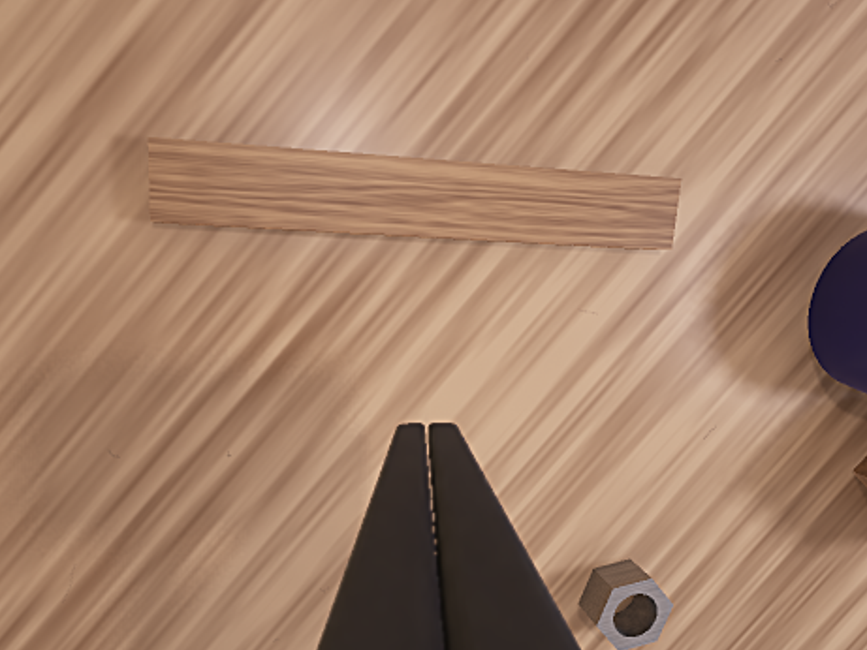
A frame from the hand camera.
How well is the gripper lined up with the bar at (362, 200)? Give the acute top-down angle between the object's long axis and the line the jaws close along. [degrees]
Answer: 4
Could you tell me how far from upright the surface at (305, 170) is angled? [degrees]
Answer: 90
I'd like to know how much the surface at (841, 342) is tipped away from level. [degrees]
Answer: 85
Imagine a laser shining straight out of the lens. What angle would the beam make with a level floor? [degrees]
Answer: 74
